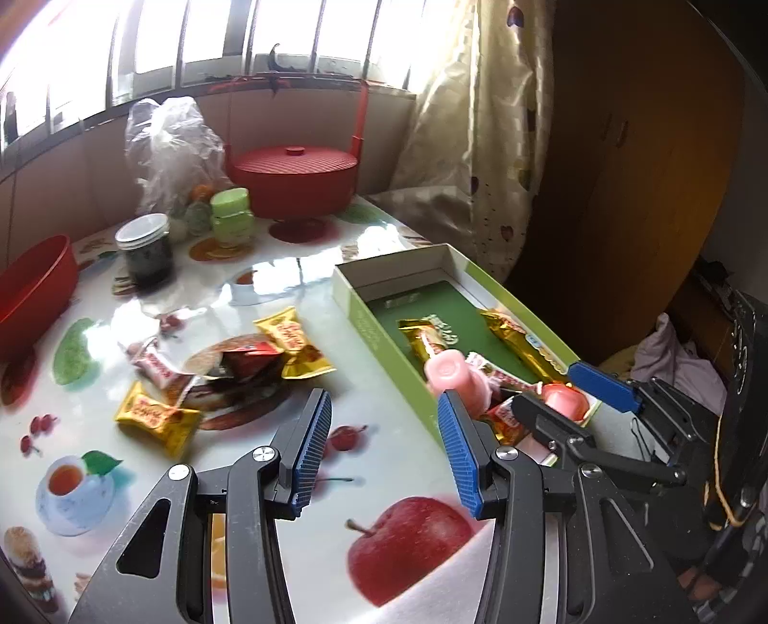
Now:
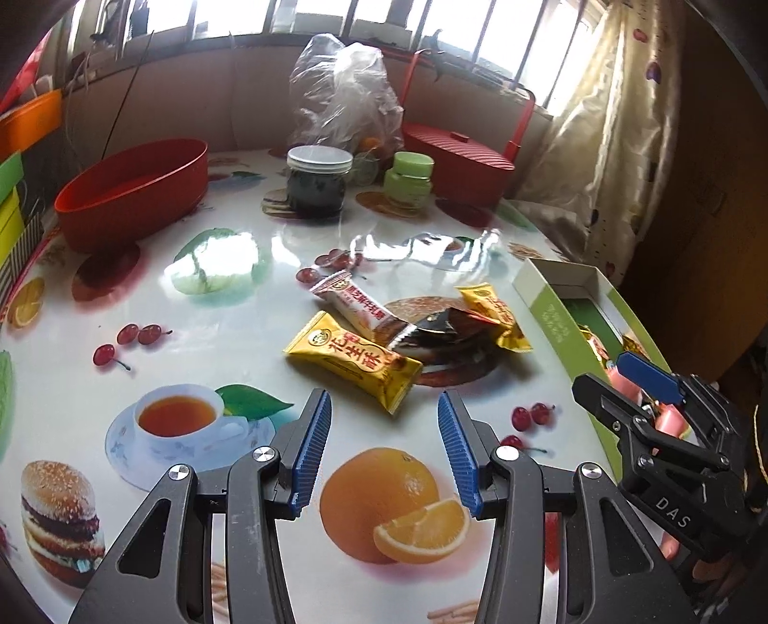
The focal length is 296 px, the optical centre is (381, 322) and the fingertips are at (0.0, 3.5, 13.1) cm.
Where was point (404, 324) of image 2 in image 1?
[190, 377]
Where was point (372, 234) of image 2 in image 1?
[191, 288]
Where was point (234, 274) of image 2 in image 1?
[90, 359]
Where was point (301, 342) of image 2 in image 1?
[121, 410]
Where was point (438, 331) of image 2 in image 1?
[215, 378]
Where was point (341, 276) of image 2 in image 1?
[146, 345]
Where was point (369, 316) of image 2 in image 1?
[161, 377]
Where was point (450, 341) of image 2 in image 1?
[238, 381]
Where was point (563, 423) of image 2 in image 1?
[380, 443]
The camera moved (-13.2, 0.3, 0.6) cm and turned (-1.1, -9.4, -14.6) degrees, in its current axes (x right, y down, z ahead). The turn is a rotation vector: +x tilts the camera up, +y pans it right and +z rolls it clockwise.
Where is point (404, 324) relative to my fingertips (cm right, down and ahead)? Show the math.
Same point in image 1: (190, 377)
Lens distortion: too large to triangulate
Estimated depth: about 20.0 cm
Right of the camera = (x - centre x) * depth / focal length = (404 - 381) * 20.0 / 296 = 1.6 cm
Down from the camera = (y - centre y) * depth / focal length = (324 - 322) * 20.0 / 296 = 0.1 cm
Offset = (right, down, depth) - fingertips = (1.6, 0.1, 20.0) - (0.0, 3.5, 13.1) = (1.6, -3.4, 6.9) cm
If I closed now, would that point be between the fingertips? no
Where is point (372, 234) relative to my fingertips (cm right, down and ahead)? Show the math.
Same point in image 1: (191, 288)
Lens distortion: too large to triangulate
Estimated depth: about 29.1 cm
Right of the camera: about -0.9 cm
Down from the camera: about -8.9 cm
Offset = (right, down, depth) - fingertips = (-0.9, -8.9, 29.1) - (0.0, 3.5, 13.1) = (-0.9, -12.4, 16.0) cm
If I closed now, would that point be between the fingertips? no
